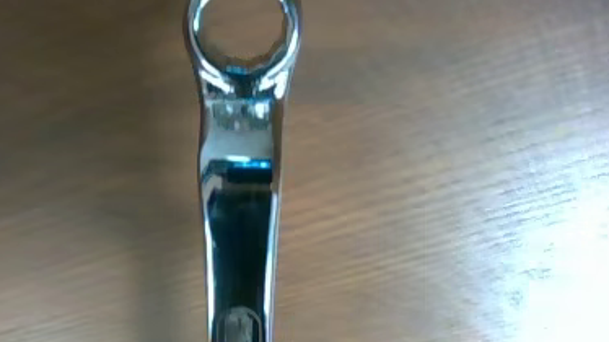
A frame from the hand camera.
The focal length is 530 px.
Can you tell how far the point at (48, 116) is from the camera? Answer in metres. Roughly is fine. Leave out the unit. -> 0.11
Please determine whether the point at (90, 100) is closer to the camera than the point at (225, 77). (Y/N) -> N.
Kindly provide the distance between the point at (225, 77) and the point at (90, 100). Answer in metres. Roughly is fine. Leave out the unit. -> 0.05
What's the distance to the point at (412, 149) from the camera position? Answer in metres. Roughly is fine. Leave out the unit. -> 0.12
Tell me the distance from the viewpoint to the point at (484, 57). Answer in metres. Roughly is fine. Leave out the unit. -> 0.11
